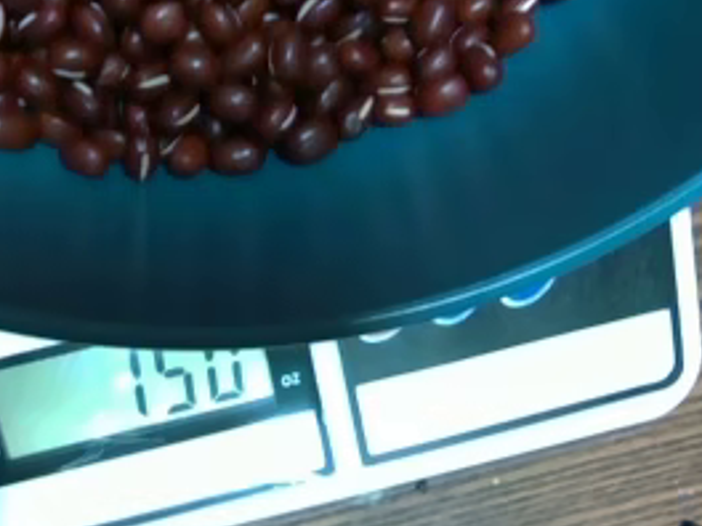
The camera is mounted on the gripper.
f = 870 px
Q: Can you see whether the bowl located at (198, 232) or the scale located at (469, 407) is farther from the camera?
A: The scale
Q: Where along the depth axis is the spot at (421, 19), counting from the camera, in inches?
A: 5.2 in
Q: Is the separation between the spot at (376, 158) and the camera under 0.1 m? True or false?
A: False
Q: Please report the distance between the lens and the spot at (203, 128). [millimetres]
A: 130 mm
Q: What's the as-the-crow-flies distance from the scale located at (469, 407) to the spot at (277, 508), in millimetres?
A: 43 mm
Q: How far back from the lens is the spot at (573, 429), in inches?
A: 7.1 in
